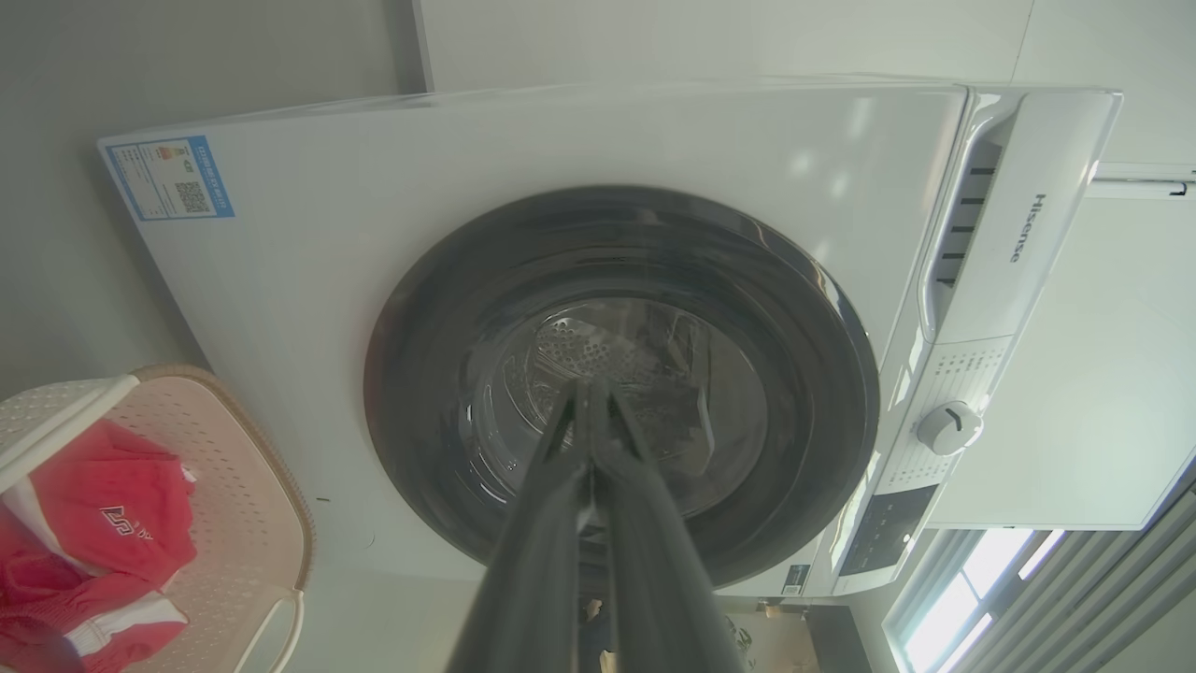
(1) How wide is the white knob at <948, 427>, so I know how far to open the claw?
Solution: 5.9 centimeters
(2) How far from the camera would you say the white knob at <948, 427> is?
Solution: 46.0 centimeters
